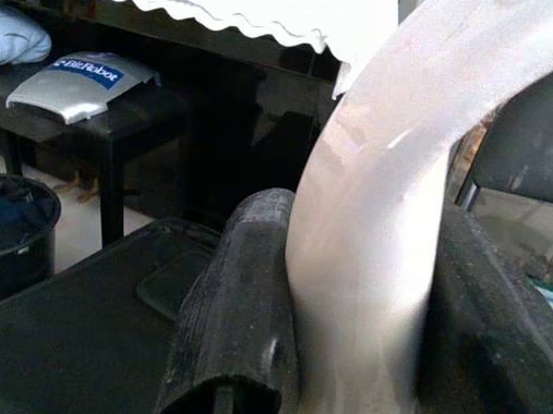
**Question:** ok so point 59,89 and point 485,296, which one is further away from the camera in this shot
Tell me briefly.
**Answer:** Looks like point 59,89.

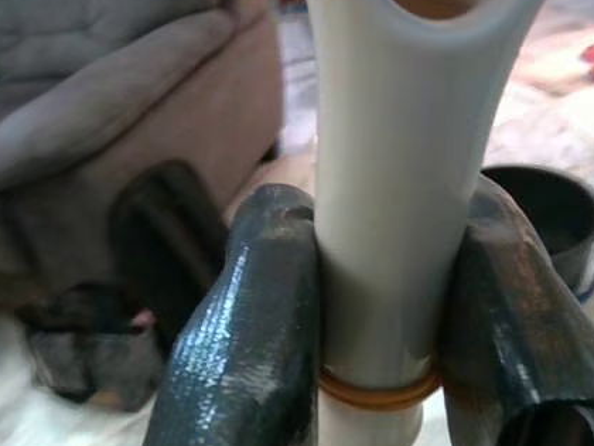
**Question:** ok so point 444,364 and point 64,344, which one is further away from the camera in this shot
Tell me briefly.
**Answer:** Looks like point 64,344.

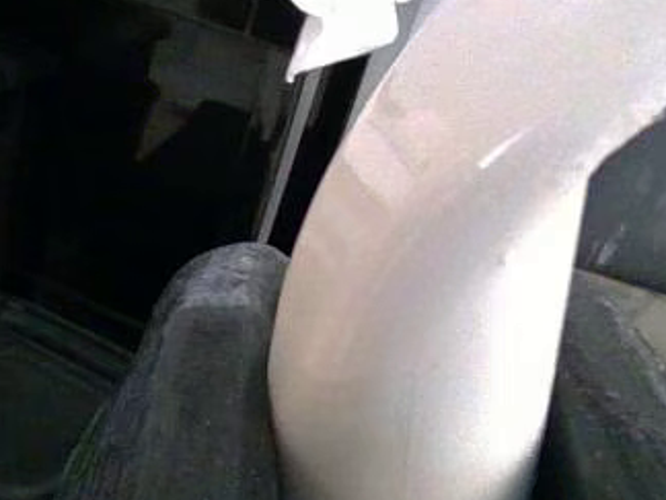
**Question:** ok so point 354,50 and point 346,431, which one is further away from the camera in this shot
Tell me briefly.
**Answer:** Looks like point 354,50.

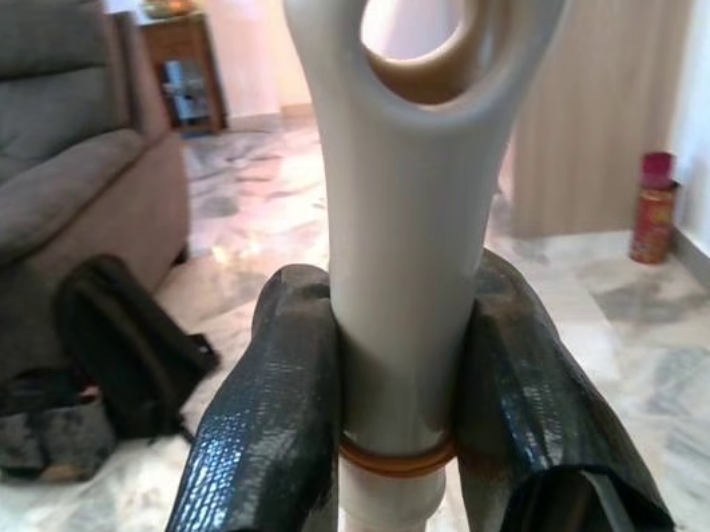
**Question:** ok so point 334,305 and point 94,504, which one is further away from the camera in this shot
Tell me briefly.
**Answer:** Looks like point 94,504.

